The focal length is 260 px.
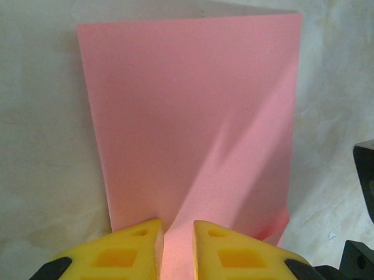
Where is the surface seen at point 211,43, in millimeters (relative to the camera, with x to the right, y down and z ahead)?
(8, -33, 87)

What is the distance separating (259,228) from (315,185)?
0.175 feet

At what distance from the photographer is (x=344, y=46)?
14.2 cm

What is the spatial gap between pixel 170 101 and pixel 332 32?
4.00 inches

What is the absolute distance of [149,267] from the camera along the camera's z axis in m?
0.06

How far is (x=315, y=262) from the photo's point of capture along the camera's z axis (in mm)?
200

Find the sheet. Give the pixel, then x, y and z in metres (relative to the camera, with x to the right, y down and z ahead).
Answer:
(187,111), at (0.000, -0.010, 0.088)

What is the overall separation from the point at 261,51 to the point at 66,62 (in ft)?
0.24

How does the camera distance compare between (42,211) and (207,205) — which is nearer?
(42,211)

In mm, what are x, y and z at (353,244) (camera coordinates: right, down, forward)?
(90, 57, 142)

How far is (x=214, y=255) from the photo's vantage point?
0.218ft

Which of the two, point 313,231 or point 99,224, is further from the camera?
point 313,231

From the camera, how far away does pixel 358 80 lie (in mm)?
163

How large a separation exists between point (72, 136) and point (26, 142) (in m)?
0.01

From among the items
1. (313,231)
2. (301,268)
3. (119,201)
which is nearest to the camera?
(301,268)

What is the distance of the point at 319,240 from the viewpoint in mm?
193

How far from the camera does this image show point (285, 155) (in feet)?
0.44

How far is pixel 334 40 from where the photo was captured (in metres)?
0.13
